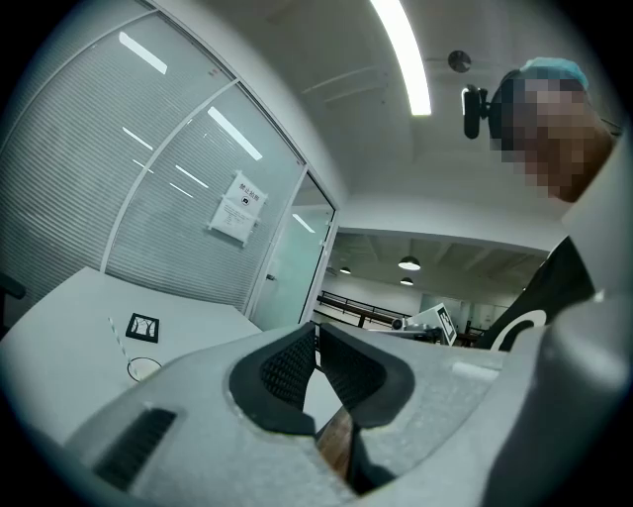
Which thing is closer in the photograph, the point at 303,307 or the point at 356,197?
the point at 303,307

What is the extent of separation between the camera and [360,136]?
6.946 ft

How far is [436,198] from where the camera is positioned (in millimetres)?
1843

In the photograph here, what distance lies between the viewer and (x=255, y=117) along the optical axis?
100.6 centimetres

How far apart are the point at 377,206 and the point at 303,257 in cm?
146.8

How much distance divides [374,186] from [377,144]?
2.508ft

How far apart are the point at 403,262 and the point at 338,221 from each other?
81.62 inches

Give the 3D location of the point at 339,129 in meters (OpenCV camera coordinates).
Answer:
(0.366, -1.998, 2.023)

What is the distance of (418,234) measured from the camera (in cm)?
185.5

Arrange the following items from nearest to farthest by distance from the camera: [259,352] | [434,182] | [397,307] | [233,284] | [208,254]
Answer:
[259,352]
[208,254]
[233,284]
[434,182]
[397,307]

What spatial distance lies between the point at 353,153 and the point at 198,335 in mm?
3207

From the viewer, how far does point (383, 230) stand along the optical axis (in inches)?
82.95

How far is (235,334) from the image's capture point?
0.660 m

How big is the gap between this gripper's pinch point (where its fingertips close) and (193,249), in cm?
113.8

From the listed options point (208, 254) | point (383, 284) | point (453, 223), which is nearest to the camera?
point (208, 254)

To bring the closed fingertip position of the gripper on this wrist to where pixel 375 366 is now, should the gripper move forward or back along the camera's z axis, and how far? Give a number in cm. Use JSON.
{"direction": "back", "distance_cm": 5.2}

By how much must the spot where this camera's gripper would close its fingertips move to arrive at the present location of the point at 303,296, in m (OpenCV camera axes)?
(-0.215, 0.606, 2.000)

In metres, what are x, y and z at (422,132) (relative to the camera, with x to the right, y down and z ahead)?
(1.657, -1.876, 1.672)

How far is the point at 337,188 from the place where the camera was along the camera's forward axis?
229.6cm

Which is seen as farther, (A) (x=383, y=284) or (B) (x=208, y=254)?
(A) (x=383, y=284)

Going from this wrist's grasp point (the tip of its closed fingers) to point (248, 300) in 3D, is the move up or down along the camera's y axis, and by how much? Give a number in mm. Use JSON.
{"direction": "down", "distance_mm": 401}

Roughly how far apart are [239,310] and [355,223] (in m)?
2.028

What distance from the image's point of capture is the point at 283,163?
1376 millimetres

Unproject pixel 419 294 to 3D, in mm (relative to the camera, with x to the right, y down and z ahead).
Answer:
(4280, 1809, 5389)

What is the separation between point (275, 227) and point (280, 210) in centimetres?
18.0

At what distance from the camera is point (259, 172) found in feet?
3.874

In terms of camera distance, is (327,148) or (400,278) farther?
(400,278)
